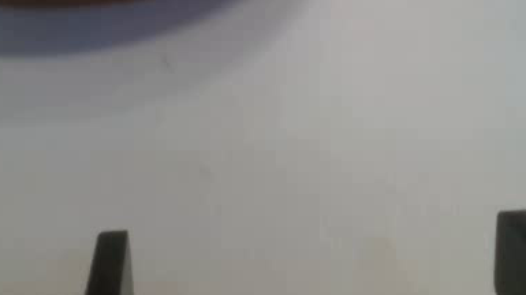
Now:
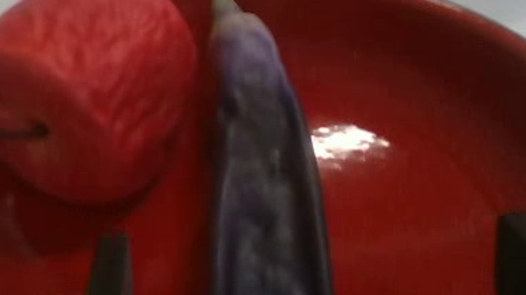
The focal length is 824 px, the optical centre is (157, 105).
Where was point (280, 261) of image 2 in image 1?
out of view
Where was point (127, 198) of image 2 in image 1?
out of view
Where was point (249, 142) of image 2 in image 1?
out of view
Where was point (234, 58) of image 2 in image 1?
out of view
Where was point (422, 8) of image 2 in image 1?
out of view
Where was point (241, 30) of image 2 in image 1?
out of view
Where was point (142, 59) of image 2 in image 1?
out of view
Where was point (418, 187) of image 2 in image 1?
out of view
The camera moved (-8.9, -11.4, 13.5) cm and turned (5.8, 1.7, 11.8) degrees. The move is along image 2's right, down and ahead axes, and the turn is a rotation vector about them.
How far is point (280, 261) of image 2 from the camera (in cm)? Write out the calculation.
Same point in image 1: out of view, so can't triangulate
Depth: about 21.3 cm
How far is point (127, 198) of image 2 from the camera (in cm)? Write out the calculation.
Same point in image 1: out of view, so can't triangulate
Depth: about 28.0 cm
